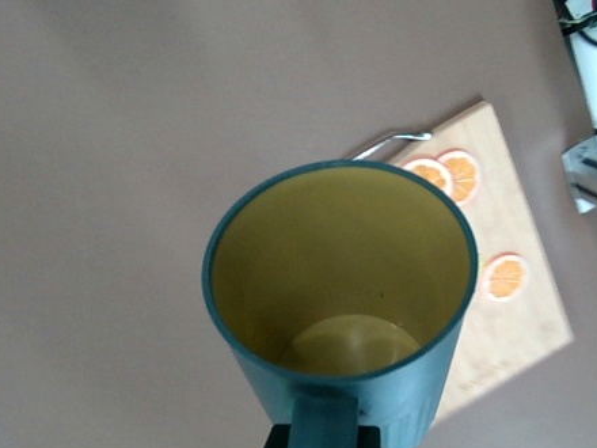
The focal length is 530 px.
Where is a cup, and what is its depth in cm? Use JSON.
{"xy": [339, 270], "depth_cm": 20.5}
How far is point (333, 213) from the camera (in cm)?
18.6
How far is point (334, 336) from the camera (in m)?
0.222
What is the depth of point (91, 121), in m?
0.425
